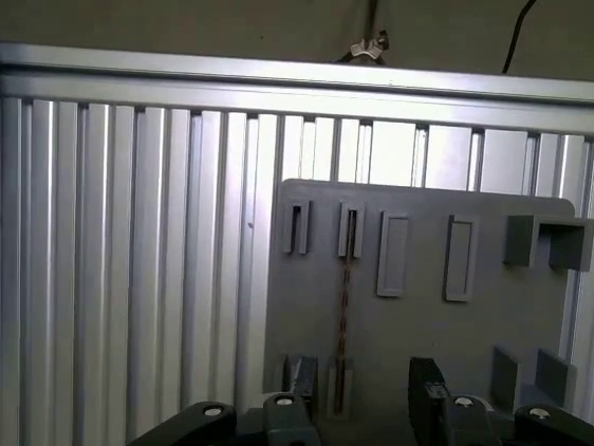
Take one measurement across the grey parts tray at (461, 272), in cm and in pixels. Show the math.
True size ≈ 20.6 cm
Opposite edges: (268, 324), (558, 344)
Apparent size = √((558 − 268)² + (344 − 324)²) = 291 px
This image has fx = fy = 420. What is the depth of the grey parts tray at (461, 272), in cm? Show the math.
Depth = focal length × true size ÷ apparent size = 420 × 20.6 ÷ 291 = 29.7 cm
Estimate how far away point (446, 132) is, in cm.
29.0
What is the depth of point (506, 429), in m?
0.109
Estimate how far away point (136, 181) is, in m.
0.295
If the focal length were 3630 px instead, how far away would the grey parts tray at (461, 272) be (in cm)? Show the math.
Depth = focal length × true size ÷ apparent size = 3630 × 20.6 ÷ 291 = 257.0 cm
